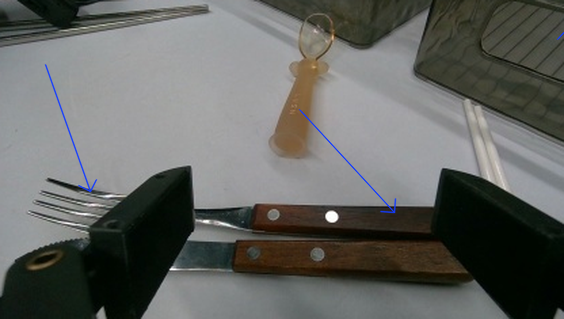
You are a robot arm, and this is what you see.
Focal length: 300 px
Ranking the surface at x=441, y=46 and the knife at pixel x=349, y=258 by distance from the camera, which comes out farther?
the surface at x=441, y=46
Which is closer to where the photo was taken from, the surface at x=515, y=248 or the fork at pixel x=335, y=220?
the surface at x=515, y=248
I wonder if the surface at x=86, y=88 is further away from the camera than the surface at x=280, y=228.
yes
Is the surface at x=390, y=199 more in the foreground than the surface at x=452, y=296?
no
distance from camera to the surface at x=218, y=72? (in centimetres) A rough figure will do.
22 cm
